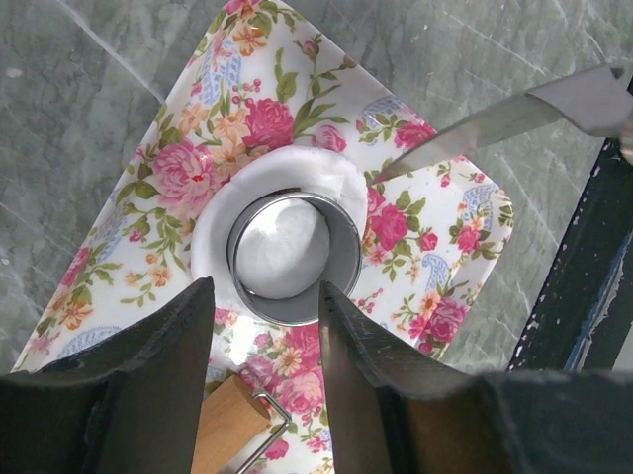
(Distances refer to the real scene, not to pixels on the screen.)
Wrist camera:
**What distance is there between the point at (489, 91) and the point at (346, 270)?**
Straight-line distance, the point at (489, 91) to the point at (346, 270): 5.9 inches.

**I'd like the distance from the camera to the point at (346, 270).**
Measured from the camera, the point at (346, 270) is 8.2 inches away.

**Is the point at (368, 81) less than 6.6 inches out from the lens? Answer yes or no.**
no

